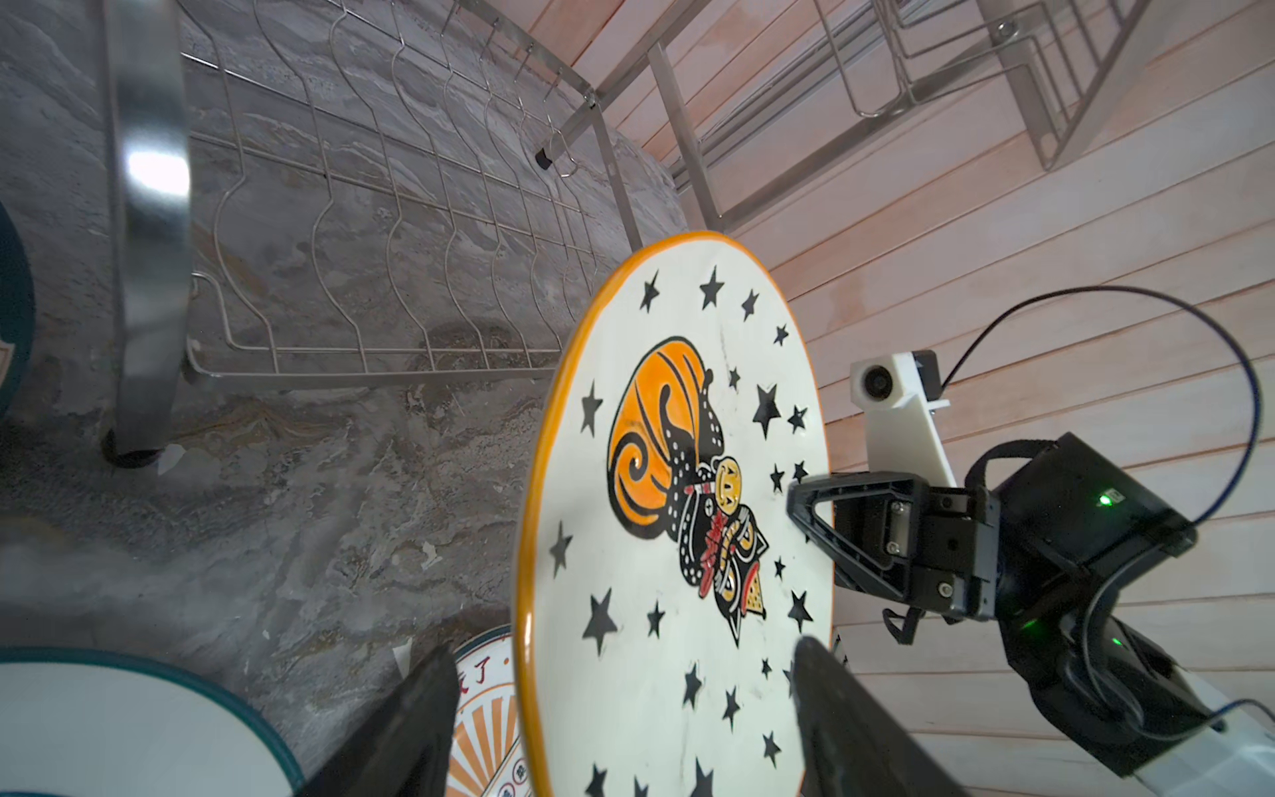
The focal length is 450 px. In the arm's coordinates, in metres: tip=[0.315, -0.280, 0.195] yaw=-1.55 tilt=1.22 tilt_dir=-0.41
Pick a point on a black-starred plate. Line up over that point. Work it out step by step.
Black-starred plate: pixel (661, 496)
Spot straight below the gripper: (579, 663)
Offset right in the image ≈ 0.031 m
Offset up in the image ≈ 0.046 m
Image right, in the arm's axes = (cos(yaw), sin(yaw)) = (cos(-1.55), sin(-1.55)) = (0.021, -1.000)
Image up, in the arm's axes = (-sin(yaw), cos(yaw)) = (1.000, 0.021)
Move = offset right × image right + offset up × image up = 0.031 × (0.021, -1.000) + 0.046 × (1.000, 0.021) = (0.047, -0.030) m
Goal = tip + move = (0.315, -0.280) + (0.047, -0.030) = (0.362, -0.310) m
Length of the move = √(0.047² + (-0.030)²) = 0.056 m
Lined up to begin with (within 0.02 m)? 0.056 ≥ 0.02, so no
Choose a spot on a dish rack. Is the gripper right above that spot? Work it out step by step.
Dish rack: pixel (387, 244)
Spot straight below the gripper: (579, 663)
Offset right in the image ≈ -0.037 m
Offset up in the image ≈ 0.222 m
Image right, in the arm's axes = (cos(yaw), sin(yaw)) = (cos(-1.55), sin(-1.55)) = (0.021, -1.000)
Image up, in the arm's axes = (-sin(yaw), cos(yaw)) = (1.000, 0.021)
Move = offset right × image right + offset up × image up = -0.037 × (0.021, -1.000) + 0.222 × (1.000, 0.021) = (0.221, 0.042) m
Goal = tip + move = (0.315, -0.280) + (0.221, 0.042) = (0.536, -0.238) m
Length of the move = √(0.221² + 0.042²) = 0.225 m
Lined up (within 0.02 m)? 0.225 ≥ 0.02, so no
